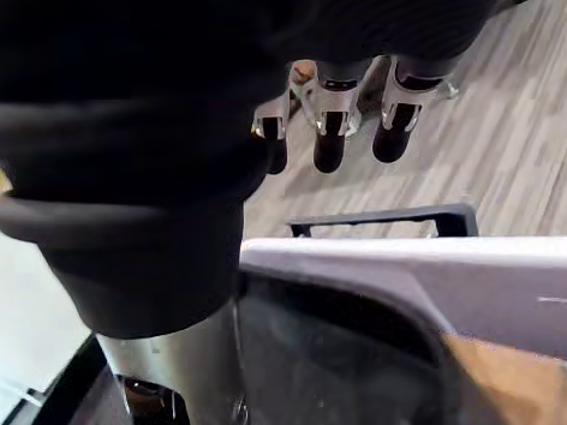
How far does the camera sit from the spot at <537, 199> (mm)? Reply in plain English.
Looking through the camera, the spot at <537, 199> is about 794 mm away.
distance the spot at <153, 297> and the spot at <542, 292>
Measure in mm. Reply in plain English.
Between the spot at <153, 297> and the spot at <542, 292>, the distance is 150 mm.
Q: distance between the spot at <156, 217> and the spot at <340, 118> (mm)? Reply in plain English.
The estimated distance from the spot at <340, 118> to the spot at <156, 217> is 129 mm.
